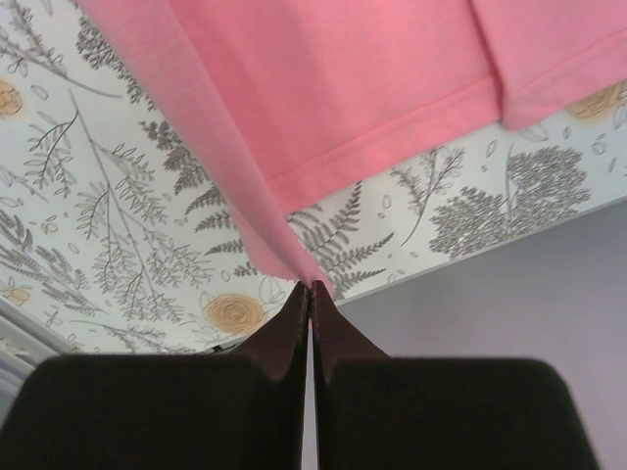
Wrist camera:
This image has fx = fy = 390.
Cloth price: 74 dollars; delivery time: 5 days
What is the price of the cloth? The cloth costs 74 dollars.
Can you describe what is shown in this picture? A dark gripper holds part of a pink cloth that is spread over a pale surface printed with leaves, ferns and flowers.
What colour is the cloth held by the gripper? Pink
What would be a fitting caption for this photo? A gripper pinches a piece of cloth above a botanical-print surface.
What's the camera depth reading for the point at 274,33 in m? Approximately 0.160 m.
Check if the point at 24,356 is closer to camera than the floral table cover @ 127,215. No
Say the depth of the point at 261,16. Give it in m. The camera is 0.156 m from the point at 261,16.
